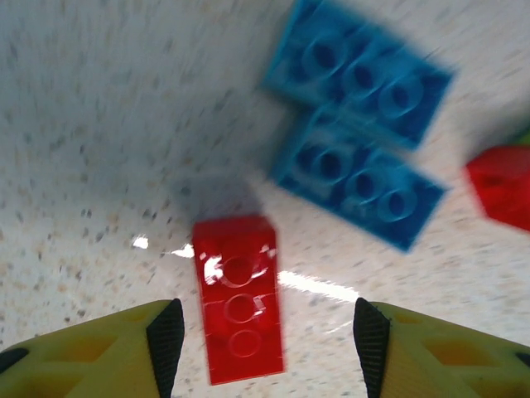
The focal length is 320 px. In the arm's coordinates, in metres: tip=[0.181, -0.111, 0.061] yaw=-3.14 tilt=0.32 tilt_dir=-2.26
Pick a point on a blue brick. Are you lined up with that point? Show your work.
Blue brick: pixel (337, 61)
Going straight down, the gripper lands at: (253, 273)
Offset right in the image ≈ 0.030 m
Offset up in the image ≈ 0.074 m
Image right, in the arm's axes = (cos(yaw), sin(yaw)) = (cos(-3.14), sin(-3.14)) = (-1.000, -0.002)
Image up, in the arm's axes = (-sin(yaw), cos(yaw)) = (0.002, -1.000)
Move = offset right * image right + offset up * image up = 0.030 * (-1.000, -0.002) + 0.074 * (0.002, -1.000) = (-0.030, -0.074) m
New position = tip + move = (0.181, -0.111) + (-0.030, -0.074) = (0.151, -0.185) m
Length of the move = sqrt((-0.030)^2 + (-0.074)^2) = 0.080 m
Lined up (within 0.02 m)? 0.080 >= 0.02, so no
